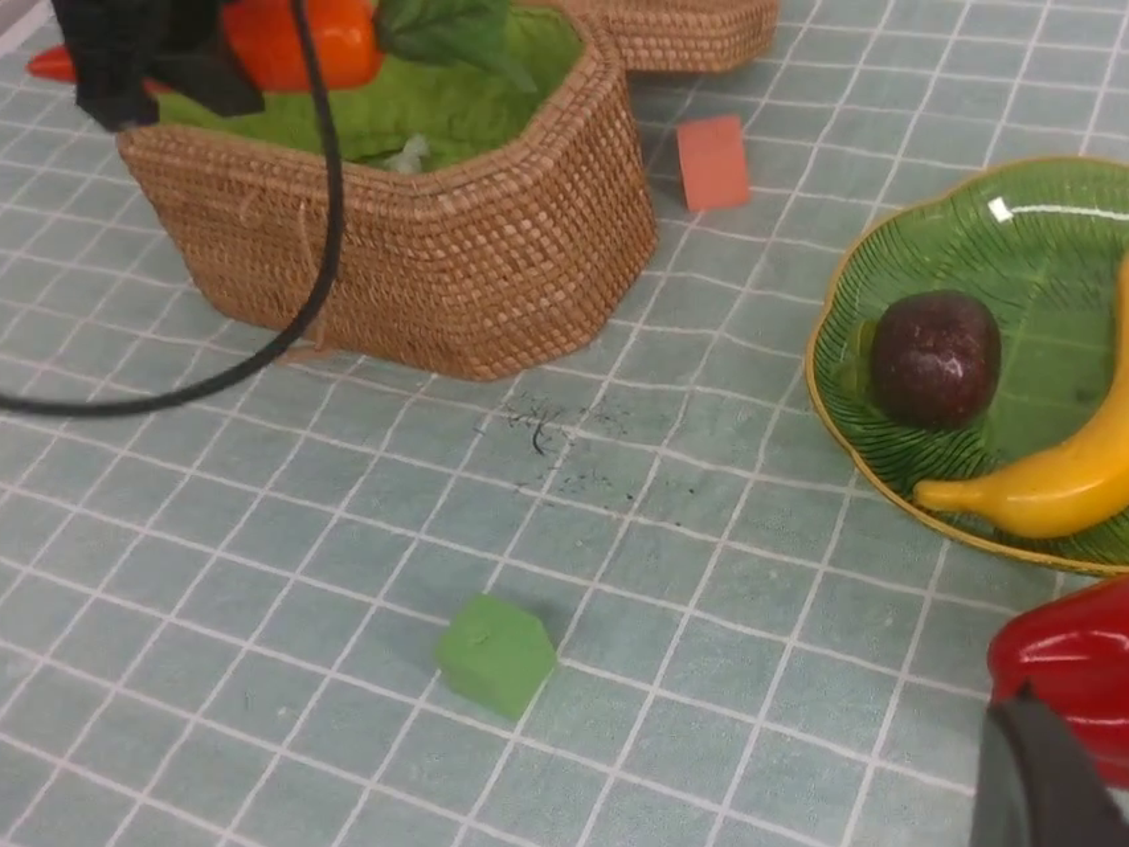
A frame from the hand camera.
**Need the closer of the green block and the pepper to the camera.**
pepper

**0.1 metres wide hole, the green block pass or not
Write 1 for yes and 0 for no.**
1

